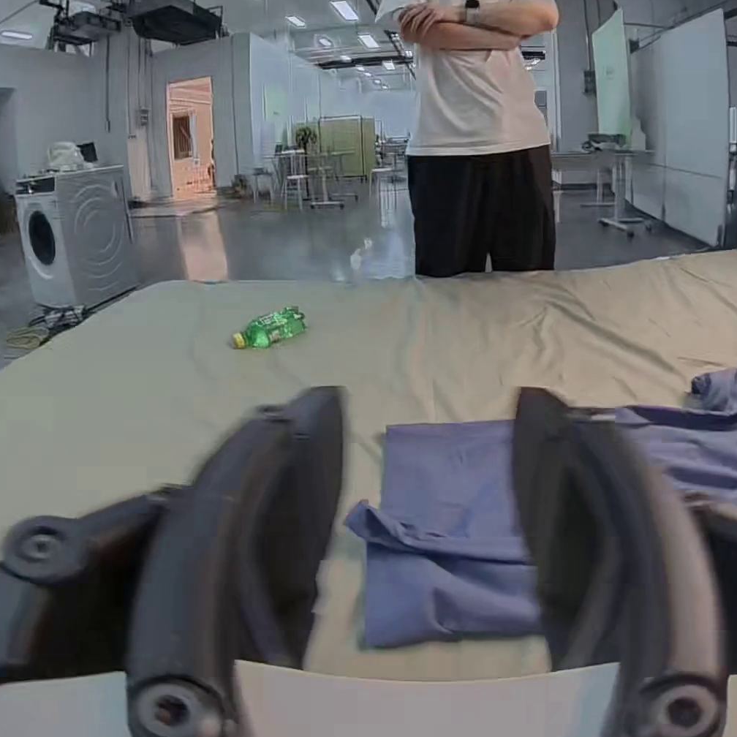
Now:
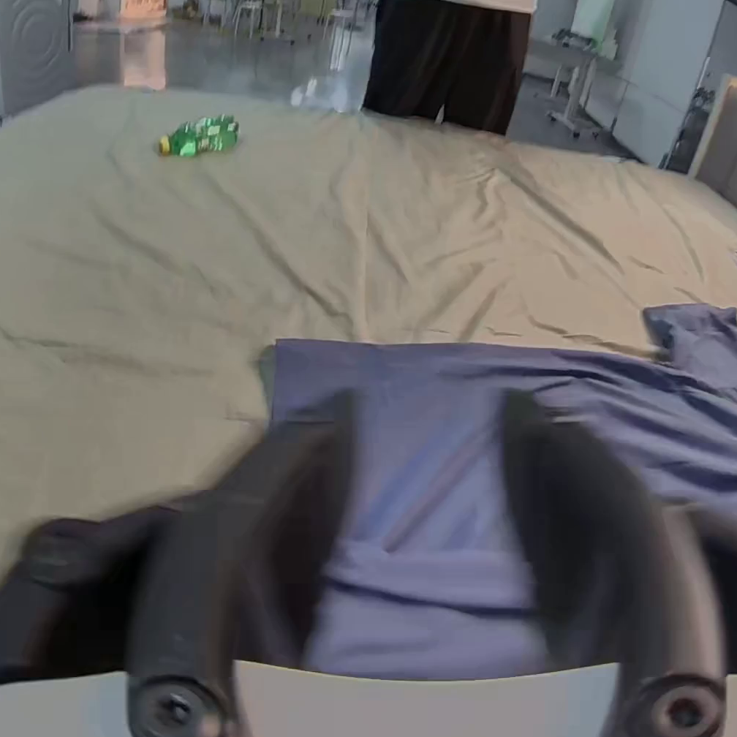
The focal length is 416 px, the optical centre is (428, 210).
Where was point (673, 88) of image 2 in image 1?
[706, 159]
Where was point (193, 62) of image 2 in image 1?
[250, 239]
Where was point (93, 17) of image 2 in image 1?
[148, 202]
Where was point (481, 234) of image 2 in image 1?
[541, 378]
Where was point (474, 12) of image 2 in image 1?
[495, 160]
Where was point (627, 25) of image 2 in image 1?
[648, 112]
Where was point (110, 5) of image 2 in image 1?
[162, 190]
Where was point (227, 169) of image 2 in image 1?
[299, 357]
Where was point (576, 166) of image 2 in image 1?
[627, 279]
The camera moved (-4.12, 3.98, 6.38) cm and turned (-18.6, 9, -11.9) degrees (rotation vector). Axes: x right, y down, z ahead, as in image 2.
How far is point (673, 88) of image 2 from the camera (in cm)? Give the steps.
Same point in image 1: (706, 159)
Lens distortion: too large to triangulate
Depth ≈ 274.1 cm
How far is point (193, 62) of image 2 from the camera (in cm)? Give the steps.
Same point in image 1: (250, 239)
Lens distortion: too large to triangulate
Depth ≈ 354.9 cm
